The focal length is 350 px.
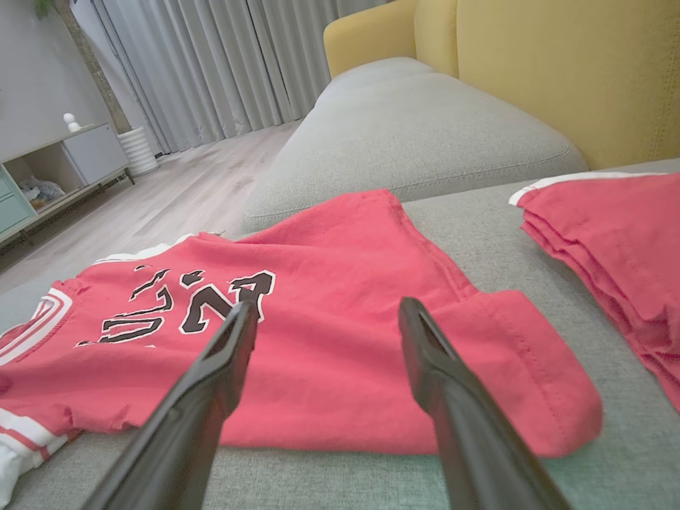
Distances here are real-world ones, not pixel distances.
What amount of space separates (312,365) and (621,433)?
0.447 ft

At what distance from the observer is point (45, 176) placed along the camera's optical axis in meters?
2.297

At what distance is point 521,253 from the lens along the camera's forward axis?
240 millimetres

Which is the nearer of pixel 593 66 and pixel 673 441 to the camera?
pixel 673 441

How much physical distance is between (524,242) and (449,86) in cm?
87.5

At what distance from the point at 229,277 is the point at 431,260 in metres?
0.166

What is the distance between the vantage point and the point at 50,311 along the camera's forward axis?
0.991 ft

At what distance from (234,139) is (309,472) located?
3.652 meters

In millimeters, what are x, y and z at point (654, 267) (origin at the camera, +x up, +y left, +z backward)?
(-6, -147, -166)

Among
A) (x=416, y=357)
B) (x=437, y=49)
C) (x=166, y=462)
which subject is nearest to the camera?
(x=166, y=462)

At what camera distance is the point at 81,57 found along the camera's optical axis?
283.4cm

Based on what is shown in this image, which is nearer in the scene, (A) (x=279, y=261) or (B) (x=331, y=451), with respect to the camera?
(B) (x=331, y=451)

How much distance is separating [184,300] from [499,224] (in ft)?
0.842

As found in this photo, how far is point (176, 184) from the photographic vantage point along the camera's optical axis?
95.84 inches

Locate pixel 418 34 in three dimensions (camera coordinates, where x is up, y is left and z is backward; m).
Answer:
(1.308, -0.462, -2.183)

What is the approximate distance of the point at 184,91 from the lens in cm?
345.2

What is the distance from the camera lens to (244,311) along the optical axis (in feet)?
0.330

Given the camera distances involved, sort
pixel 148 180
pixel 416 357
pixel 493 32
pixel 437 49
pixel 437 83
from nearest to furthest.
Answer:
pixel 416 357 < pixel 493 32 < pixel 437 83 < pixel 437 49 < pixel 148 180

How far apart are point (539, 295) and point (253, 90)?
12.238 feet

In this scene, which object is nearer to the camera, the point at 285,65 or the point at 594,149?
the point at 594,149

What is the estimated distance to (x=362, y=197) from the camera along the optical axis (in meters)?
0.328

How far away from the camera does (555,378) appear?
0.459 ft

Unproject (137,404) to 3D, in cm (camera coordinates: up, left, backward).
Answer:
(-8.4, 11.3, -18.3)
